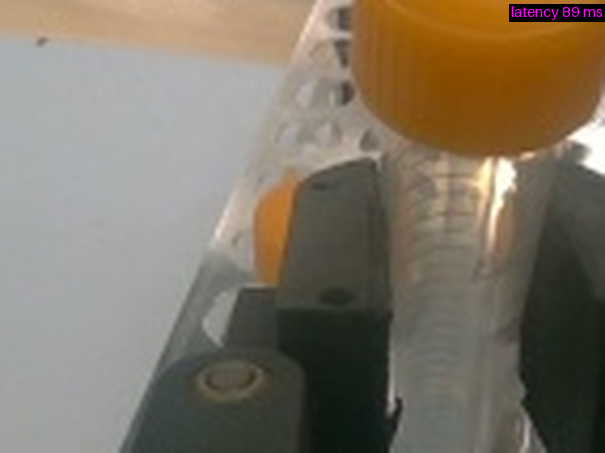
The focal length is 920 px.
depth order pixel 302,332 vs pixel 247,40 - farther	Pixel 247,40
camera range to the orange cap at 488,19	2 in
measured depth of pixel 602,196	4 in
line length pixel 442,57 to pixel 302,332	1 in
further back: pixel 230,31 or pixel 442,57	Pixel 230,31
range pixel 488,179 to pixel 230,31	17 in
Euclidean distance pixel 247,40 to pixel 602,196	16 in
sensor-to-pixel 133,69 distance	17 in
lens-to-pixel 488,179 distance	3 in
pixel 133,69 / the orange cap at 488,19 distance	15 in
